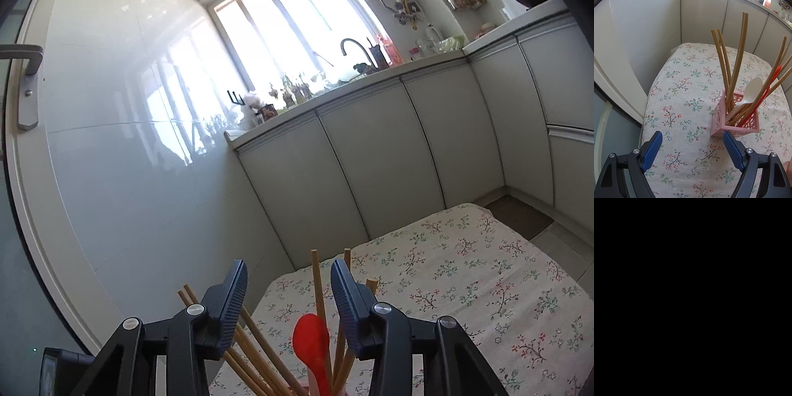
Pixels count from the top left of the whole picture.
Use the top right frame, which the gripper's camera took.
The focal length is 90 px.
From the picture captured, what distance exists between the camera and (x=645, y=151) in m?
0.07

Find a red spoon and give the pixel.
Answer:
(765, 94)

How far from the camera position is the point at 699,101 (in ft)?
0.90

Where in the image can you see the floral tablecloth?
(685, 91)

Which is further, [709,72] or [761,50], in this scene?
[761,50]

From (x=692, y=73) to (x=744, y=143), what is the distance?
291mm

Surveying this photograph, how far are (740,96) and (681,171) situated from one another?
0.704 ft

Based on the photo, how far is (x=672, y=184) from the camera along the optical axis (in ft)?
0.49

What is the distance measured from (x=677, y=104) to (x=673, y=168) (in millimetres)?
174

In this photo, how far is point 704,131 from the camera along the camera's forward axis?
22.8cm

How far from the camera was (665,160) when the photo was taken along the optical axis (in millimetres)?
182

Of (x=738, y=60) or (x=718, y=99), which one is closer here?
(x=738, y=60)

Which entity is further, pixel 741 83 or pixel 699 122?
pixel 741 83

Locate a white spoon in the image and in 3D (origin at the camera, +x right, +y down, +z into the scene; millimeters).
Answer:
(751,89), at (104, -18, 143)

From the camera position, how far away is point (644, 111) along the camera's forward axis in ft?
0.78

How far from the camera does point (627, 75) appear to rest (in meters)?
0.15

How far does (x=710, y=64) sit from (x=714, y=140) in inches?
11.72

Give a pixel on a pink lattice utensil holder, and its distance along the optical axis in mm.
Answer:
(735, 123), 192 mm

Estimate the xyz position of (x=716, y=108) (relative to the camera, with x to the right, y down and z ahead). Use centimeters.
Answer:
(5.5, 2.1, 21.4)

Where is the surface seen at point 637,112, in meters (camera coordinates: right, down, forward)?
(-0.138, 0.030, 0.204)

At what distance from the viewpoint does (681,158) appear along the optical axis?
0.19 meters
